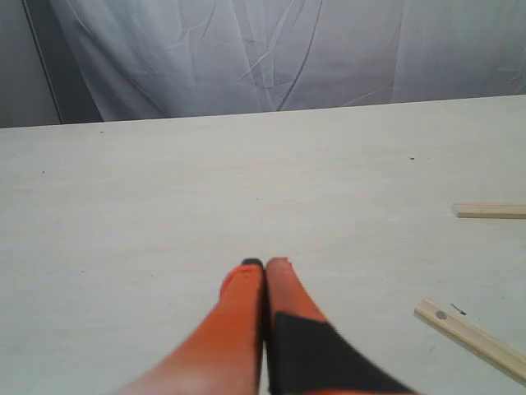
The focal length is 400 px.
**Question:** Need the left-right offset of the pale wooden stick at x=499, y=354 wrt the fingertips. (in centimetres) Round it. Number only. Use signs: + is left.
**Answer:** -17

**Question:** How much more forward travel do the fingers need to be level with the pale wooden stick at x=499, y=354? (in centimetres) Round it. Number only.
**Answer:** 13

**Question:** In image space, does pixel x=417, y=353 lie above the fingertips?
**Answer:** no

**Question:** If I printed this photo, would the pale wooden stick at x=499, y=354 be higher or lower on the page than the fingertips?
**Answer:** lower

